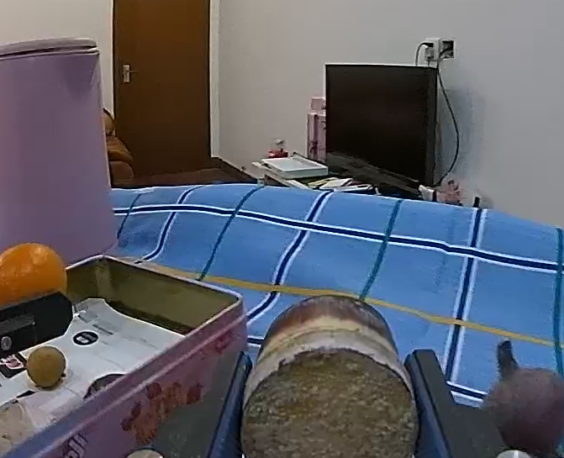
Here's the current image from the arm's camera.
> Determine whether the spot at pixel (218,215) is positioned farther from the camera than the spot at pixel (449,166).
no
> camera to the spot at pixel (542,150) distance pls
About 4.9ft.
> Is the camera more than 10ft away from the spot at pixel (338,165)?
no
> For this image, determine the depth of the spot at pixel (217,66).
Close to 14.7ft.
